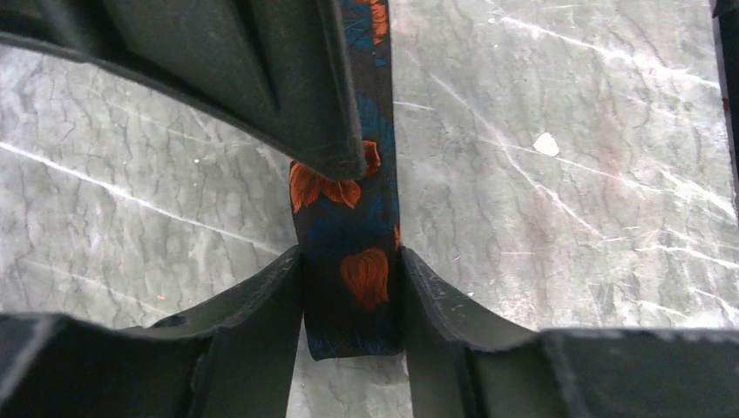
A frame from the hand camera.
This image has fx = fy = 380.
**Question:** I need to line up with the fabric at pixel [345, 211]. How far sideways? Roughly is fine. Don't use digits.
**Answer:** two millimetres to the left

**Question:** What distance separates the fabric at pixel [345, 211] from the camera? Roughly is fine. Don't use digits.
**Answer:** one hundred thirty-two millimetres

